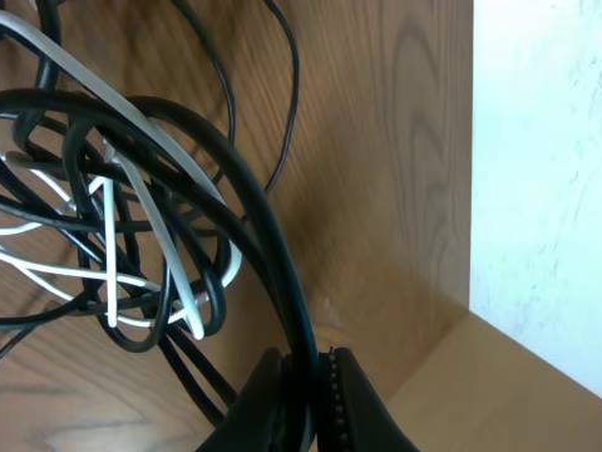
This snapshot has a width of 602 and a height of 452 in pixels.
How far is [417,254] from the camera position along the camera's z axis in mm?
640

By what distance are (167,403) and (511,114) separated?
1.682 feet

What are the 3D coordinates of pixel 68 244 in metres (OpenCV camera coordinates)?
(-0.156, 0.012, 0.275)

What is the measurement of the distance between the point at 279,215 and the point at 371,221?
0.16m

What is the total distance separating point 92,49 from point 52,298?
169 mm

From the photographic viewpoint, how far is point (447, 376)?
3.054 ft

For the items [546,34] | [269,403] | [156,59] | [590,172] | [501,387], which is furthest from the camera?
[501,387]

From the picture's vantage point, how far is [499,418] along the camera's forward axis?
84.5 cm

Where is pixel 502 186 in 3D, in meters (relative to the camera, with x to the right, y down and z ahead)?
(0.298, -0.058, 0.594)

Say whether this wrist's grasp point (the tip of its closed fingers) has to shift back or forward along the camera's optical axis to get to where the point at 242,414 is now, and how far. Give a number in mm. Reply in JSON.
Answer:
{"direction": "back", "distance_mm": 32}

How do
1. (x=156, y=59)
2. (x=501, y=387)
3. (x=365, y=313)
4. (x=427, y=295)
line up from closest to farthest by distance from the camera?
(x=156, y=59) → (x=365, y=313) → (x=427, y=295) → (x=501, y=387)

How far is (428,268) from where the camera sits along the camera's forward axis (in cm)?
69.8

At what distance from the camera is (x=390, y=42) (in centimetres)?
37.2

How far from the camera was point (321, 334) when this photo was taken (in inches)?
22.27

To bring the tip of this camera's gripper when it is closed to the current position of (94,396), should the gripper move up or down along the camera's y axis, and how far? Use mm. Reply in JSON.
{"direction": "down", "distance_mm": 114}

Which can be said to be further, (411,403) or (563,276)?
(411,403)

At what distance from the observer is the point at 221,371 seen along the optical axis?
456 millimetres

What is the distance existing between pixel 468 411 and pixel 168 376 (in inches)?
28.73

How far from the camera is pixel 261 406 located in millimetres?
67

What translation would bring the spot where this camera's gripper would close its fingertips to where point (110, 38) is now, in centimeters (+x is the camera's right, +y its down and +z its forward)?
(-10.8, -14.0, 13.6)

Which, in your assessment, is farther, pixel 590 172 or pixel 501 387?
pixel 501 387

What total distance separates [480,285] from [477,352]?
0.18 metres

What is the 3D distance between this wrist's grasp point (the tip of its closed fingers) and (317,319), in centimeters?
45.3

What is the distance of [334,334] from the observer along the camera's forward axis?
0.59 m

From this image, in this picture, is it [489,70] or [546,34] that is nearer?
[546,34]

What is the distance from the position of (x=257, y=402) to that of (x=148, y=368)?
357mm

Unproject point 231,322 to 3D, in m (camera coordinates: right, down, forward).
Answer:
(-0.072, 0.099, 0.424)
